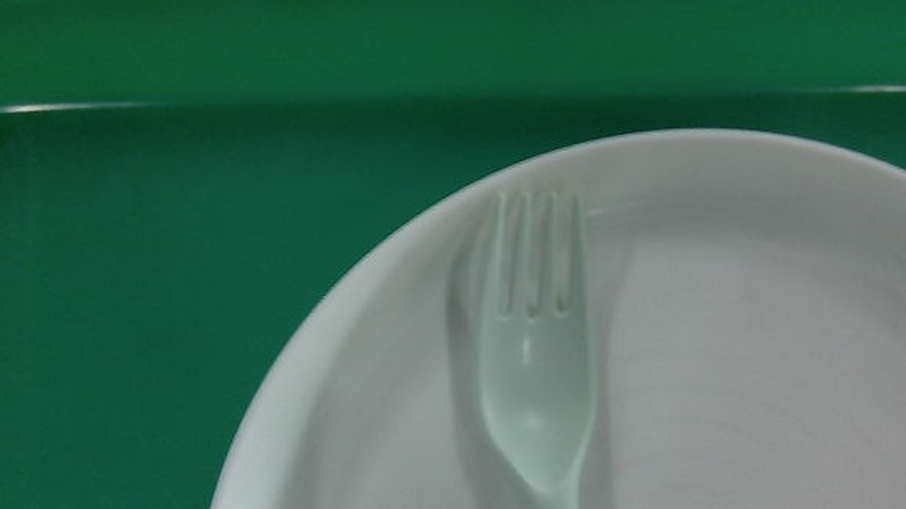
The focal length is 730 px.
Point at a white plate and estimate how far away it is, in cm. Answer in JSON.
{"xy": [784, 458], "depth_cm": 14.2}
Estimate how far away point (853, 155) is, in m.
0.13
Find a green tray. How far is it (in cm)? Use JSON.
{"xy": [141, 332], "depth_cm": 15.1}
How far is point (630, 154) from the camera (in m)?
0.14
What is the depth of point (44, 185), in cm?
15.3
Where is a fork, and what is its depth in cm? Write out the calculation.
Position in the image: (538, 393)
Edges: (491, 441), (588, 441)
Span in pixels = 588 - 491 = 97 px
Physical span: about 1.9 cm
Depth = focal length * physical span / span in pixels = 730 * 1.9 / 97 = 14.3 cm
